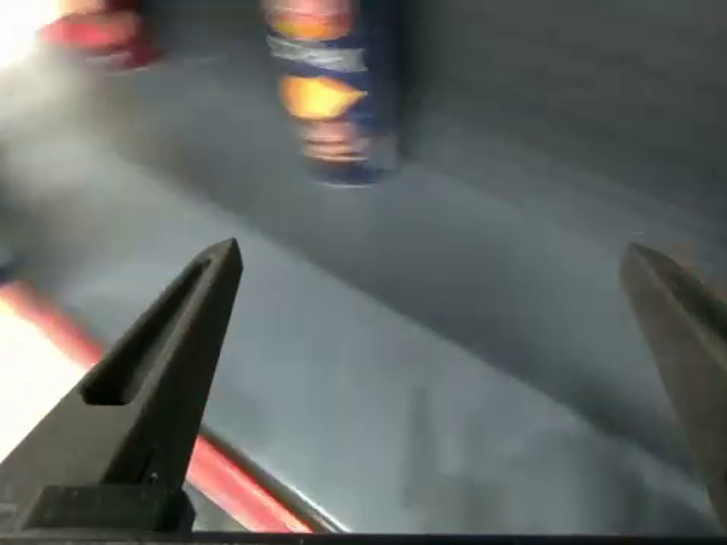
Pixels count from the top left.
viewer distance to the surface at (29, 464) = 69 mm
more distant: the surface at (87, 173) or the surface at (680, 137) = the surface at (87, 173)
measured depth of the surface at (3, 118) = 562 mm
dist the surface at (3, 118) to the surface at (409, 218) = 464 mm
estimated depth of the surface at (409, 218) = 426 mm
measured depth of the surface at (220, 64) = 549 mm
distance camera to the surface at (406, 361) = 345 mm
